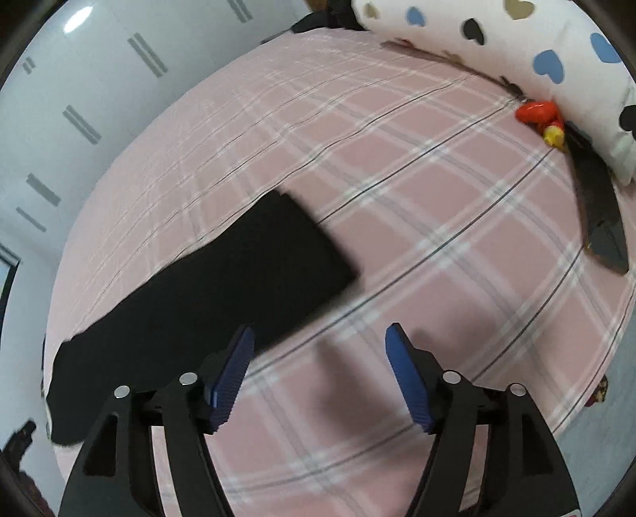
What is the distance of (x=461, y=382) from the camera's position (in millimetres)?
69

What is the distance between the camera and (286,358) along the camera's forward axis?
0.158m

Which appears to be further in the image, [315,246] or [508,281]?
[315,246]

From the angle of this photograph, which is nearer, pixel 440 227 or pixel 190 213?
pixel 440 227

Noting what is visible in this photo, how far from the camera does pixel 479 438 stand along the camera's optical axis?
9.2 cm

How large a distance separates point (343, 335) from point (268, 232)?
10.8 centimetres

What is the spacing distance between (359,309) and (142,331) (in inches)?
9.31

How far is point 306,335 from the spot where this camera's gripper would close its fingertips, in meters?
0.034

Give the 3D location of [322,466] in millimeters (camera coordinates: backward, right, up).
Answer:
(-117, 1, -125)

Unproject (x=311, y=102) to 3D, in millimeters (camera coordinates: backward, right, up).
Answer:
(-306, -13, 242)

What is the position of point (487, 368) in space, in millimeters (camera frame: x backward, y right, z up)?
(-111, 98, -59)

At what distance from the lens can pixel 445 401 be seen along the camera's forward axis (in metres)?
0.065

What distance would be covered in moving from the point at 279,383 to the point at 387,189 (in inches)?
6.67

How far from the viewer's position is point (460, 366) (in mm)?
118

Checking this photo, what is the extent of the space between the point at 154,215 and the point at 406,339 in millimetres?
396

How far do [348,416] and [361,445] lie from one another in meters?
0.021

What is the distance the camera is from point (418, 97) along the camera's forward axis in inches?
9.44

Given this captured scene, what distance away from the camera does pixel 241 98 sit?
1.380 feet

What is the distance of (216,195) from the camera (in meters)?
0.273

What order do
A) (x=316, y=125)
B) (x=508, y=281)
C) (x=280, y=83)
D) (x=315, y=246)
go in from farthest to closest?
(x=280, y=83)
(x=316, y=125)
(x=315, y=246)
(x=508, y=281)

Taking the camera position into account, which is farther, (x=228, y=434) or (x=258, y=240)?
(x=258, y=240)

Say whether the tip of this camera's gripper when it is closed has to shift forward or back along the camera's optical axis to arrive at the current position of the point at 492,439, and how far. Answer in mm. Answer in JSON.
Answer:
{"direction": "back", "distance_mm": 77}

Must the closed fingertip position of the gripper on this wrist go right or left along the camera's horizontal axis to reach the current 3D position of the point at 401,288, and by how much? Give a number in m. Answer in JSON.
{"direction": "right", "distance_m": 0.051}

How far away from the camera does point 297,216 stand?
203 millimetres

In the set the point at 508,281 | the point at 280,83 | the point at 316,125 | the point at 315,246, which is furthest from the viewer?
the point at 280,83

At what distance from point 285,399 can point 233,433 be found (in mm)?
54

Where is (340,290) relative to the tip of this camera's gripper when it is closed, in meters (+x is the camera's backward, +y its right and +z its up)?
(-0.036, 0.012, 0.021)
